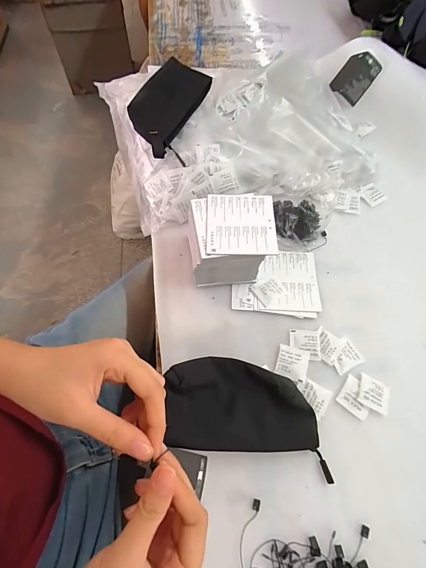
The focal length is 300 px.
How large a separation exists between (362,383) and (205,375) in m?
0.208

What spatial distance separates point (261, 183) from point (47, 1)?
1.802 metres

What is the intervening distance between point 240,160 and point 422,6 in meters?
0.639

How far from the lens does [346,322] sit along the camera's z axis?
0.427 m

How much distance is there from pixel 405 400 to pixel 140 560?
0.365 m

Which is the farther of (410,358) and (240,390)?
(410,358)

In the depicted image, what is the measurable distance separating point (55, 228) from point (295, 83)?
118.7cm

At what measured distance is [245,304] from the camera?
0.430m

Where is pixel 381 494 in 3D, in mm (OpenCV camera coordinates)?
(188, 235, 336)

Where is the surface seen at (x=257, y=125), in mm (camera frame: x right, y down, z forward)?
(75, -266, 498)

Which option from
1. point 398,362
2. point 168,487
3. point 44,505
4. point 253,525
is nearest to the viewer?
point 168,487

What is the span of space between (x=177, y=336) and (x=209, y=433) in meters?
0.136

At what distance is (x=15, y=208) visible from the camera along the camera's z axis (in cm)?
140.9

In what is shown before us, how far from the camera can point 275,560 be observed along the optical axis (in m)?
0.303

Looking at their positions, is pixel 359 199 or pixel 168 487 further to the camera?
pixel 359 199

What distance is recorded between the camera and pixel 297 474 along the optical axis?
34.0cm

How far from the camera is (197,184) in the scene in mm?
475

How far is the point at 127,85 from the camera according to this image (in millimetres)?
576

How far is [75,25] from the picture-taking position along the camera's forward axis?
61.73 inches

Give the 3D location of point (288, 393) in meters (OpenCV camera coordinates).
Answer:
(0.086, 0.124, 0.338)

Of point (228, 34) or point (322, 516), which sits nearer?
point (322, 516)

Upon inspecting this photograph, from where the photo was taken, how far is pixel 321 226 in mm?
495

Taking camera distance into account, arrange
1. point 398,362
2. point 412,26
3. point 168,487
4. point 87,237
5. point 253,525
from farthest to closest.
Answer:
point 87,237, point 412,26, point 398,362, point 253,525, point 168,487
